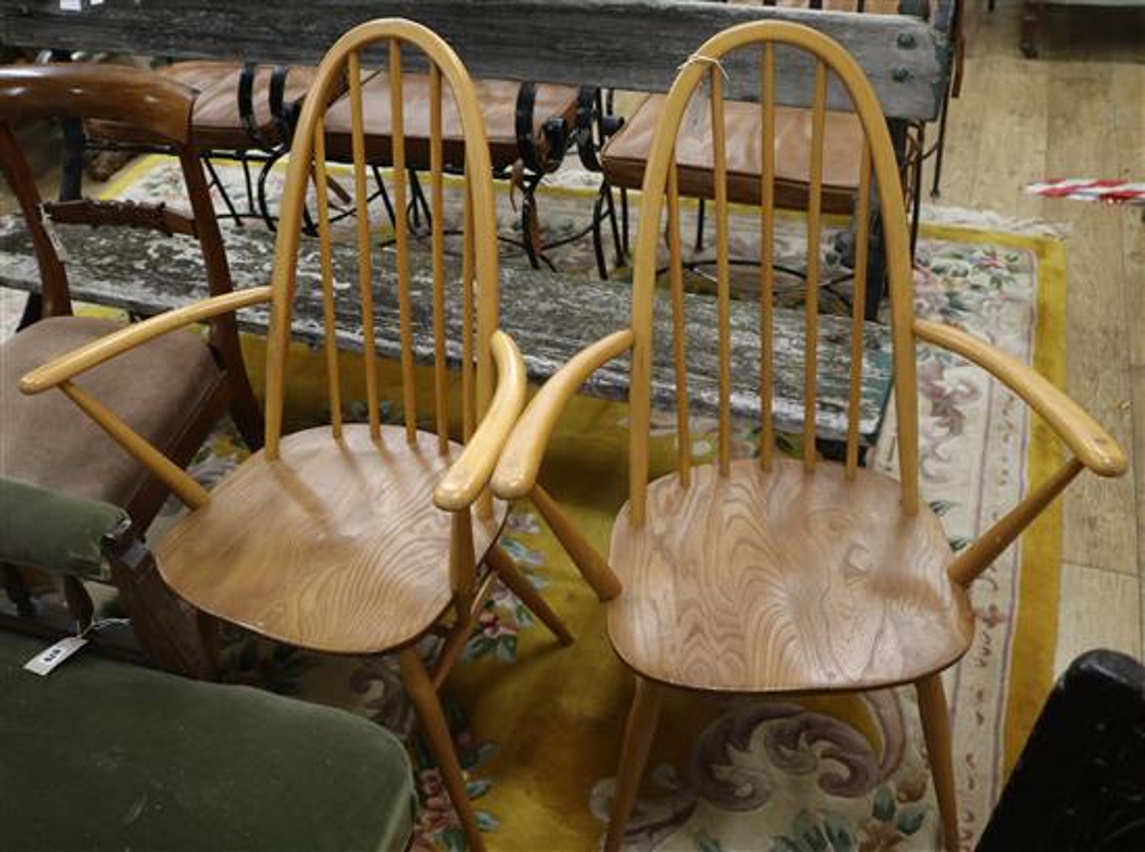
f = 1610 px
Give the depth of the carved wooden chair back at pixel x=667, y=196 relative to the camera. The camera is 1996 millimeters from the carved wooden chair back at pixel x=667, y=196.
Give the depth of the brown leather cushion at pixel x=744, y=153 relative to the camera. The camera is 2696 millimeters from the brown leather cushion at pixel x=744, y=153.
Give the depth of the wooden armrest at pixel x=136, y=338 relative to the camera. The camera is 1960 millimeters from the wooden armrest at pixel x=136, y=338.
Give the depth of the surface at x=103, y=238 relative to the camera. The camera is 2798 millimeters from the surface at x=103, y=238.
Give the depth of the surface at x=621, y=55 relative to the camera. The camera is 2551 millimeters from the surface at x=621, y=55.
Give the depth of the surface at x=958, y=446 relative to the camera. The camera is 2733 millimeters from the surface at x=958, y=446.
